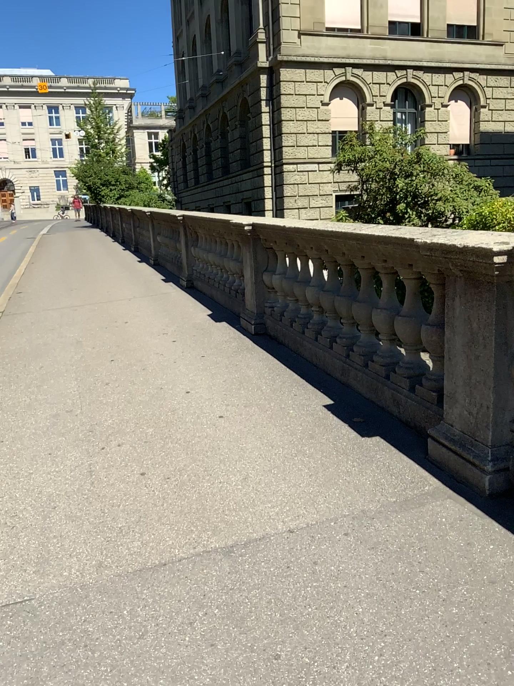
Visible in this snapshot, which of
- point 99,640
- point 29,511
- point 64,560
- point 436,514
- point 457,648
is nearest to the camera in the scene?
point 457,648

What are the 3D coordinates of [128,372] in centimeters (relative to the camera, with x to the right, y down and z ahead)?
(-99, 24, 436)

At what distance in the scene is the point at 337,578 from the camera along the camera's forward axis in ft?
6.60

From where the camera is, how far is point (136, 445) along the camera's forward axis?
10.5 feet

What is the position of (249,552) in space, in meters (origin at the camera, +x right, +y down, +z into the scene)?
(-0.03, 0.81, 2.19)

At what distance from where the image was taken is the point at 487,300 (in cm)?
234

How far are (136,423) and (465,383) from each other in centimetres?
194

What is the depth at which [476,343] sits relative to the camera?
2428mm

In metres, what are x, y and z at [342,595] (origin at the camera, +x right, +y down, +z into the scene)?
(0.29, 0.86, 1.93)

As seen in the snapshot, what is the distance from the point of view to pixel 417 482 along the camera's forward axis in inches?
103

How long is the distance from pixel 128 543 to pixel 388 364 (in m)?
1.85

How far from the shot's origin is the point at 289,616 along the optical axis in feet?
6.07

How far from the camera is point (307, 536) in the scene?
89.2 inches

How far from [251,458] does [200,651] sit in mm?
1264

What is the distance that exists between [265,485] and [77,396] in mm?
1833

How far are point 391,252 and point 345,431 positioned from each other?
1014 mm

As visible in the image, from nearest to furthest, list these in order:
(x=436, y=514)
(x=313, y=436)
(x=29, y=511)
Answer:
(x=436, y=514), (x=29, y=511), (x=313, y=436)

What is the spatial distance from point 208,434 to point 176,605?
1389mm

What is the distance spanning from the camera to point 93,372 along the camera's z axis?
438 cm

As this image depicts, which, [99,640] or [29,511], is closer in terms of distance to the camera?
[99,640]

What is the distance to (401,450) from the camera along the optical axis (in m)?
2.94

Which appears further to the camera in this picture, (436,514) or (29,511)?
(29,511)
